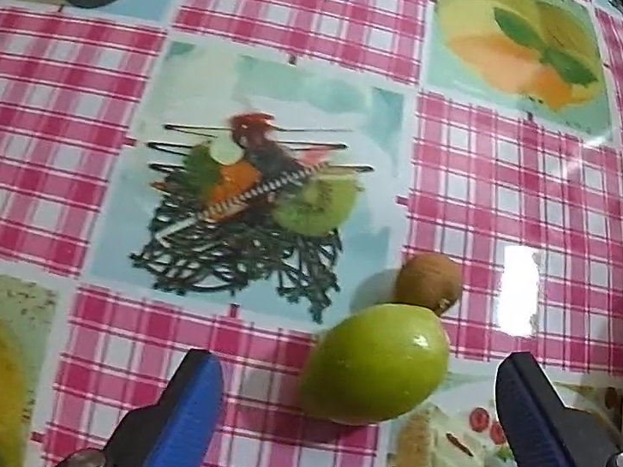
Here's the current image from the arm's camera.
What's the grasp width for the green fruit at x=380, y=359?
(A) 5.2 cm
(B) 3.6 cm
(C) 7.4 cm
(B) 3.6 cm

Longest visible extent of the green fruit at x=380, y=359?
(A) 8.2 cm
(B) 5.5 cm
(B) 5.5 cm

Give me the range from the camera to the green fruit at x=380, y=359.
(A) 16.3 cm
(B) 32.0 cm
(A) 16.3 cm

